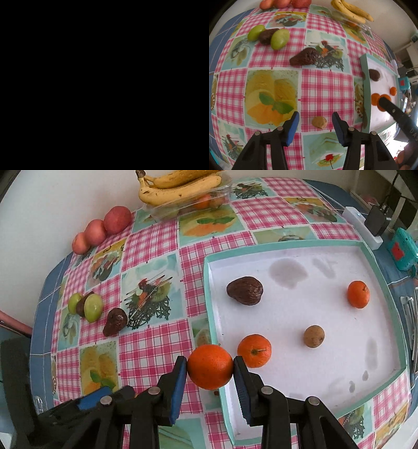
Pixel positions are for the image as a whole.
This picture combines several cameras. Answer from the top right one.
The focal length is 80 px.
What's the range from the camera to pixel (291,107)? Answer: Looking through the camera, pixel (291,107) is about 140 mm away.
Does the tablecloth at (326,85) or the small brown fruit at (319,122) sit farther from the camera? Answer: Between the tablecloth at (326,85) and the small brown fruit at (319,122), the greater distance from the camera belongs to the tablecloth.
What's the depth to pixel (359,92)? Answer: The estimated depth of pixel (359,92) from the camera is 185 mm.
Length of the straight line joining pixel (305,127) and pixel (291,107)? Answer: The direct distance between pixel (305,127) and pixel (291,107) works out to 45 mm.
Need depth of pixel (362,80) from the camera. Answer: In camera coordinates, pixel (362,80) has a depth of 193 mm.
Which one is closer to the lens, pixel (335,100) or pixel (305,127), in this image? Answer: In the comparison between pixel (335,100) and pixel (305,127), the closer to the camera is pixel (305,127).
